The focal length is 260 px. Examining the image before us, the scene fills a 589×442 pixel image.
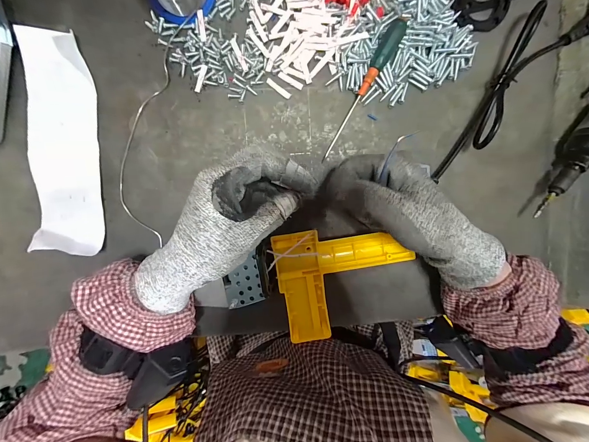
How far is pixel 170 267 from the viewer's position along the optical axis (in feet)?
0.65

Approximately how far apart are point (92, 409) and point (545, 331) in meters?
0.42

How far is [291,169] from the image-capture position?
19.6 centimetres

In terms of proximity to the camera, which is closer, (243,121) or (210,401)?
(243,121)

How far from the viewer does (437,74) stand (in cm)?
27.5

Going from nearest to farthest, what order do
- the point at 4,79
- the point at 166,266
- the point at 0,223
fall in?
the point at 166,266, the point at 4,79, the point at 0,223

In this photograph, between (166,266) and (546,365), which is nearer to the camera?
(166,266)

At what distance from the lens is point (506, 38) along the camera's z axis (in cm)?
27.7

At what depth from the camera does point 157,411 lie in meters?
0.80

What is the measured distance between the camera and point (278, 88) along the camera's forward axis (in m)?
0.27

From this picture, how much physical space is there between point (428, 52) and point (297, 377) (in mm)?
394

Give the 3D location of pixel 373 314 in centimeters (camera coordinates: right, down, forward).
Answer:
(9.1, 10.8, 30.6)

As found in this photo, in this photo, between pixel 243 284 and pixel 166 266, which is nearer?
pixel 166 266

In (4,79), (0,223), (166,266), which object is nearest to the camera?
(166,266)

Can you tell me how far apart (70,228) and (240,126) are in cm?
20.3

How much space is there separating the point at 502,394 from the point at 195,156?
403 mm

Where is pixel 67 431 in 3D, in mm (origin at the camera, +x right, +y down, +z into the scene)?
(-205, 190, 238)

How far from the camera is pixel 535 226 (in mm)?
304

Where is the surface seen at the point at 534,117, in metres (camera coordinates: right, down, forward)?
(0.263, -0.113, 0.289)

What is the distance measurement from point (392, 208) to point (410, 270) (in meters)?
0.14

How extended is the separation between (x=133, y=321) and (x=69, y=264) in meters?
0.13

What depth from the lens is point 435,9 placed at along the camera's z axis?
0.852ft

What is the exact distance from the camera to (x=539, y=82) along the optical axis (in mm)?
285
